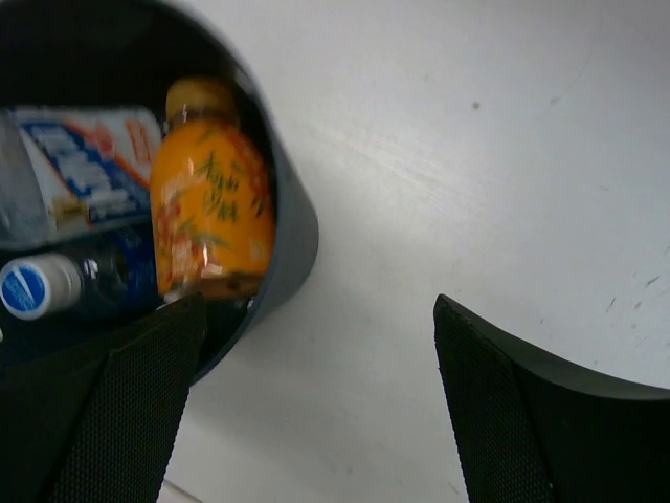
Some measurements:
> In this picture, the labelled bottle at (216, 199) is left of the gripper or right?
left
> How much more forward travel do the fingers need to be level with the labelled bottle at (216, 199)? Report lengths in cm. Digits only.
6.3
